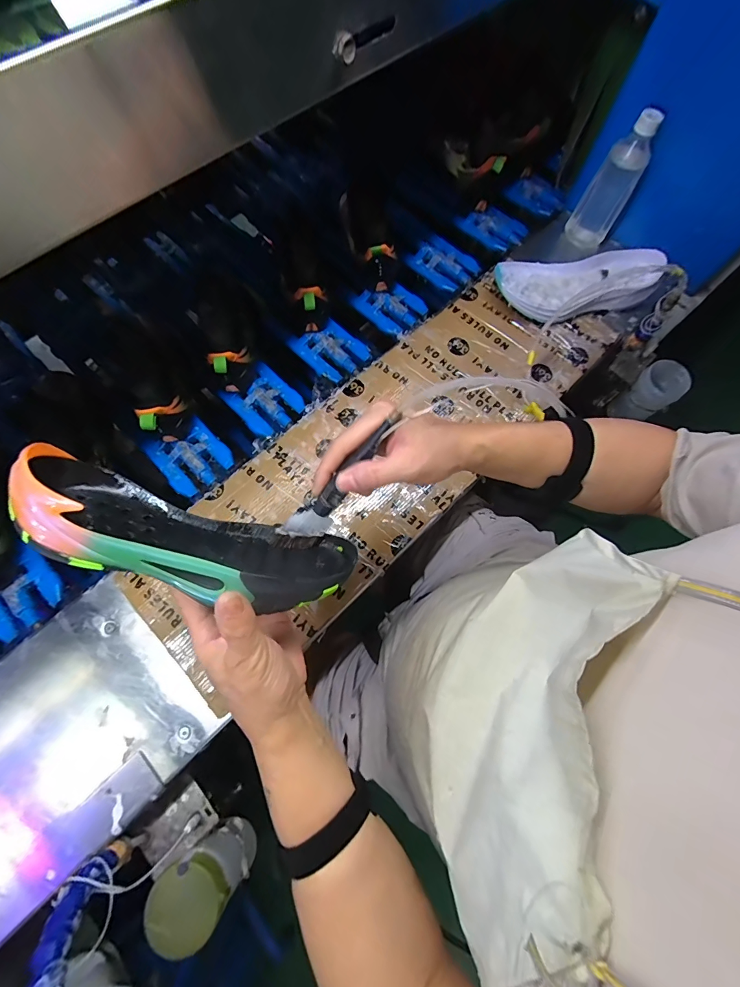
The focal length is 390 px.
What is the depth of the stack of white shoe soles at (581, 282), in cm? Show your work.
Edges: (497, 287), (667, 270)
Actual size across the view ~ 26.8 cm
Apparent size = sqrt((667 - 497)**2 + (287 - 270)**2) = 171 px
Distance from the camera = focal length * actual size / apparent size = 390 * 26.8 / 171 = 61.1 cm
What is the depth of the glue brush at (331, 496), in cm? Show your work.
Edges: (403, 418), (290, 536)
Actual size across the view ~ 13.7 cm
Apparent size = sqrt((403 - 290)**2 + (536 - 418)**2) = 163 px
Distance from the camera = focal length * actual size / apparent size = 390 * 13.7 / 163 = 32.8 cm
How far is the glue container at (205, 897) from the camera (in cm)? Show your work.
Edges: (239, 817), (154, 953)
Actual size across the view ~ 17.8 cm
Apparent size = sqrt((239 - 154)**2 + (953 - 817)**2) = 160 px
Distance from the camera = focal length * actual size / apparent size = 390 * 17.8 / 160 = 43.4 cm
